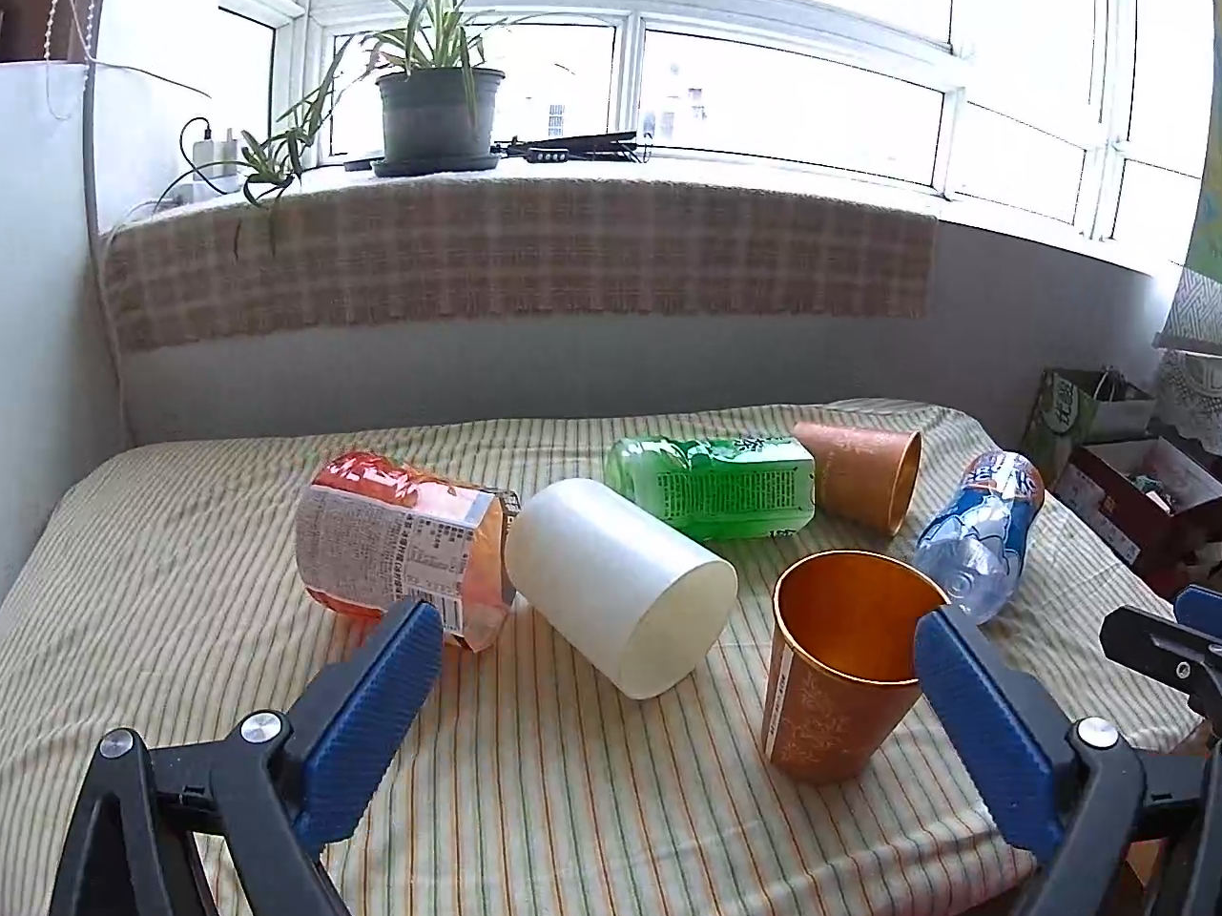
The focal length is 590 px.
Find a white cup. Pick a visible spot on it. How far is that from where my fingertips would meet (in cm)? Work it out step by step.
Where the fingertips would meet: at (673, 597), depth ≈ 13.1 cm
White cup: at (619, 583), depth ≈ 23.3 cm
Forward = object depth - fingertip depth = 23.3 - 13.1 = 10.2 cm
Right of the fingertips ≈ -2.2 cm
Down from the fingertips ≈ 2.2 cm
Total distance = sqrt(forward^2 + right^2 + down^2) = sqrt(10.2^2 + (-2.2)^2 + 2.2^2) = 10.7 cm
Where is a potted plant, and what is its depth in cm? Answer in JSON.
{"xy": [438, 96], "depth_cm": 49.5}
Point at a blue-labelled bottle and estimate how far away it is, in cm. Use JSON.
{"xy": [986, 535], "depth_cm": 27.8}
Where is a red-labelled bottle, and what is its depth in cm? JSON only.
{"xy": [404, 545], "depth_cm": 23.1}
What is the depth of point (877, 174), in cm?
137.5
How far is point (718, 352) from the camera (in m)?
0.609
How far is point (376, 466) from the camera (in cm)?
25.8
